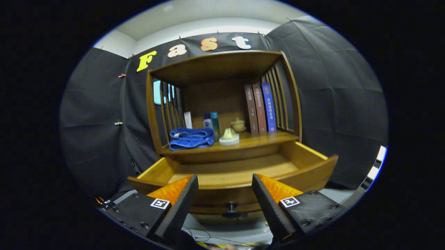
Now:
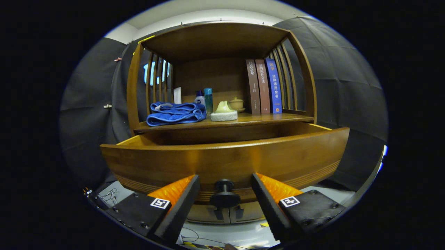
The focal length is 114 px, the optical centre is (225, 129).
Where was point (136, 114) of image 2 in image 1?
[159, 140]
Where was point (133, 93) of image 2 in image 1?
[154, 124]
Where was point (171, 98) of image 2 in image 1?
[183, 120]
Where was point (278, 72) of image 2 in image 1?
[272, 93]
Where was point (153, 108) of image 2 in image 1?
[173, 135]
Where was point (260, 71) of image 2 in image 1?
[257, 95]
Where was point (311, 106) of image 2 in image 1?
[297, 127]
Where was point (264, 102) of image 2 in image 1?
[261, 124]
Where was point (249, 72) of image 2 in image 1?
[247, 97]
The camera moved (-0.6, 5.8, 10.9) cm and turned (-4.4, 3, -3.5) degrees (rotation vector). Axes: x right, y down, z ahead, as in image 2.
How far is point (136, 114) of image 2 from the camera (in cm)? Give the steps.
Same point in image 1: (159, 140)
Lens distortion: too large to triangulate
Estimated depth: about 26.5 cm
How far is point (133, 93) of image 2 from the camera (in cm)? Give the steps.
Same point in image 1: (154, 124)
Lens distortion: too large to triangulate
Estimated depth: about 24.2 cm
